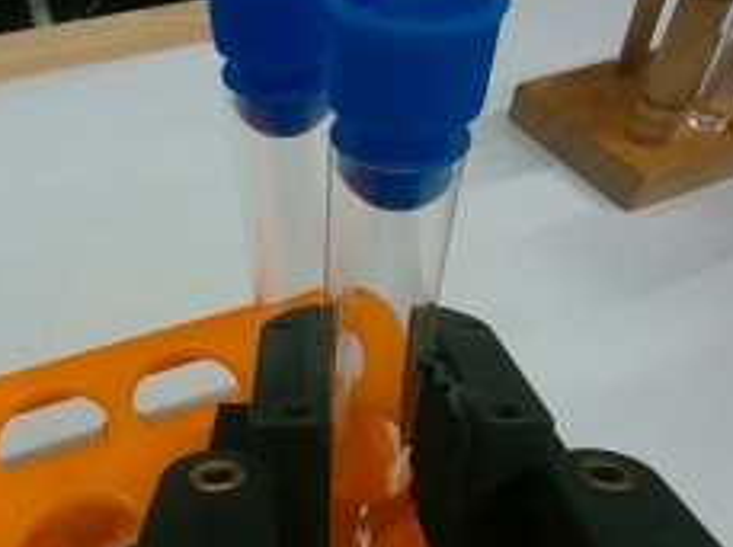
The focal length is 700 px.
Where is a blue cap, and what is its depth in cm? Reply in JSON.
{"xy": [395, 91], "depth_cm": 5.4}
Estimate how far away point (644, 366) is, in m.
0.188
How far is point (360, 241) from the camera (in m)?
0.068
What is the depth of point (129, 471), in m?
0.101
